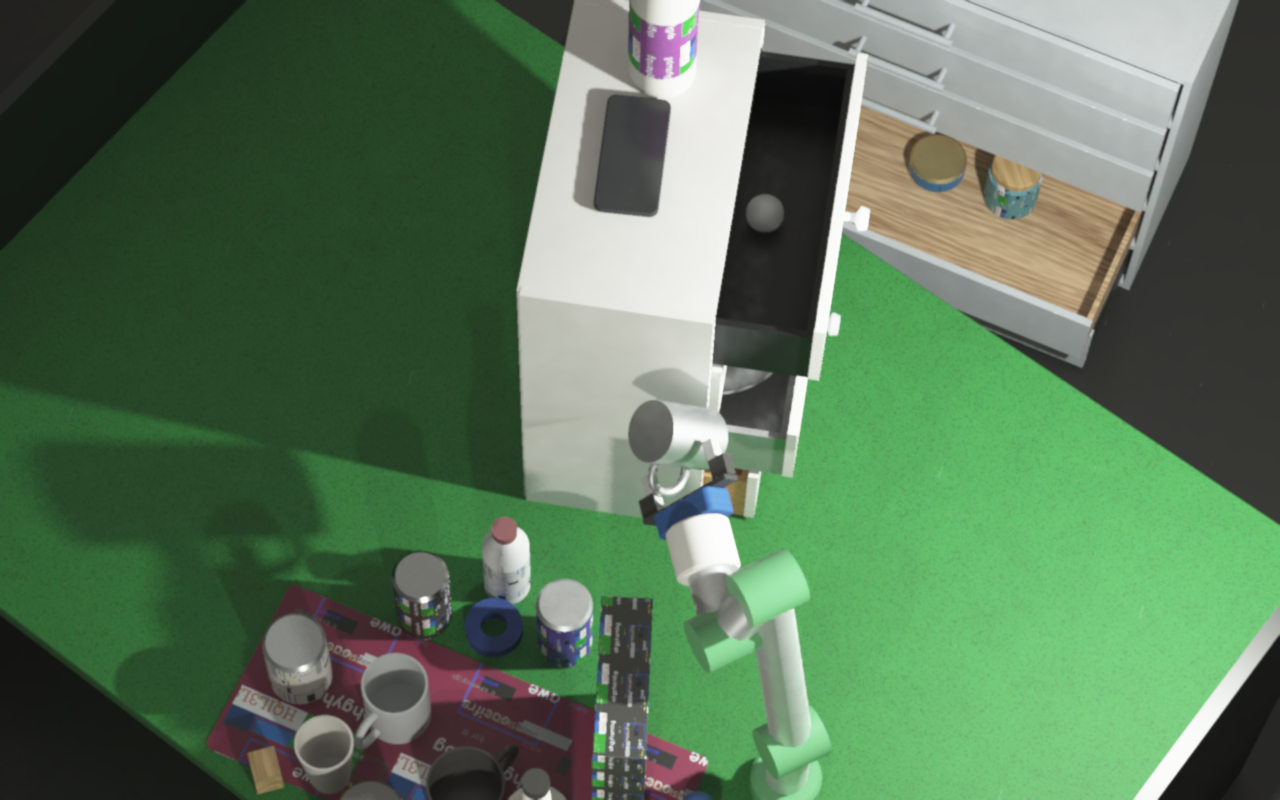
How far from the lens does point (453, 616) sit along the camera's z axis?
405.1 centimetres

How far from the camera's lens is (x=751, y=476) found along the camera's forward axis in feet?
13.115

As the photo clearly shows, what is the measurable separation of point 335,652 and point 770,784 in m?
0.545

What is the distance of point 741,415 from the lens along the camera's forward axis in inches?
158.06

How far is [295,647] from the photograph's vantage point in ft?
12.825

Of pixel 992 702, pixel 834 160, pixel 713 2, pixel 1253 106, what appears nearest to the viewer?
pixel 834 160

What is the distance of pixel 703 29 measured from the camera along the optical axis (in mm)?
3796

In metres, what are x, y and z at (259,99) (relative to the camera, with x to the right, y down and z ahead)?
(-0.492, -0.388, 4.365)

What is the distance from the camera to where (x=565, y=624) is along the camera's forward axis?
12.850 feet

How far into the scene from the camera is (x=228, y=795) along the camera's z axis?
473.5 cm

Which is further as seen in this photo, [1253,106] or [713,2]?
[1253,106]

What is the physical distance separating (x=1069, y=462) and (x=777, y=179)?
0.577 meters

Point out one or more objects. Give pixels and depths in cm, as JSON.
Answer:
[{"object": "can", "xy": [422, 595], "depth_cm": 392.7}, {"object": "phone", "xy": [632, 156], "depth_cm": 371.2}]

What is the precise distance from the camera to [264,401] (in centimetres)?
417.4

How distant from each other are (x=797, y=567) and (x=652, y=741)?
1.530ft

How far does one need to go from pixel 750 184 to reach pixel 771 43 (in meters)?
1.120

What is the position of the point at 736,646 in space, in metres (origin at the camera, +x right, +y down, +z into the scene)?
(0.104, 0.266, 3.648)

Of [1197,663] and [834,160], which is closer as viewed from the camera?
[834,160]
